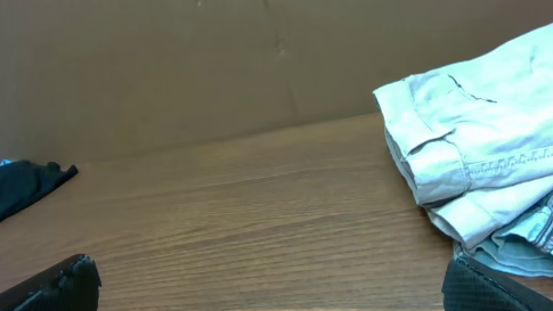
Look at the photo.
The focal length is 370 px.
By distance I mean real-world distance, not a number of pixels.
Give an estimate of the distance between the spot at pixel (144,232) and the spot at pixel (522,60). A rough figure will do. 0.48 m
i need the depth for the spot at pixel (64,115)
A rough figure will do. 0.70 m
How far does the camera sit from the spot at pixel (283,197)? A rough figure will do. 0.47 m
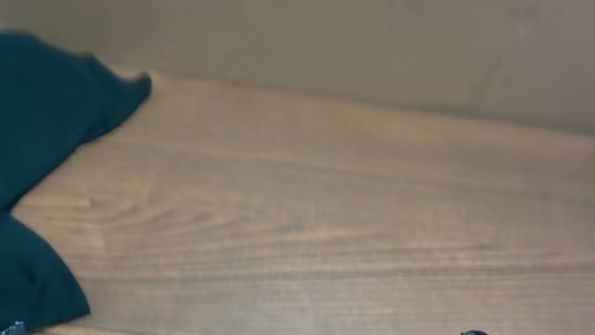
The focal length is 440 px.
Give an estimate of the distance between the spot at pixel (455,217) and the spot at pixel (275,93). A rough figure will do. 0.27 m
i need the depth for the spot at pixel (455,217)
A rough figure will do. 0.46 m
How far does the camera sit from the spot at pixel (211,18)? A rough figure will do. 0.52 m
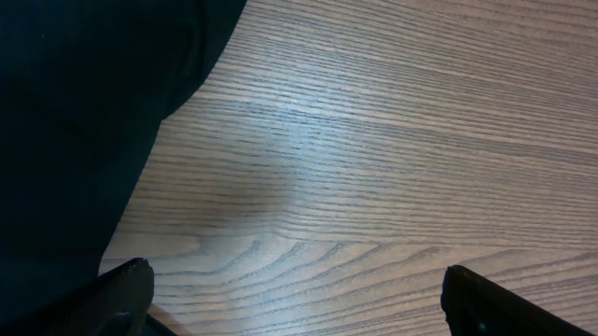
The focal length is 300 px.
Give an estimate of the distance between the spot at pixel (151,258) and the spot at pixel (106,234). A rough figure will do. 0.03 m
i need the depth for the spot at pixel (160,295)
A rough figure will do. 0.20 m
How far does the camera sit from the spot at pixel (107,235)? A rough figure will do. 0.18 m
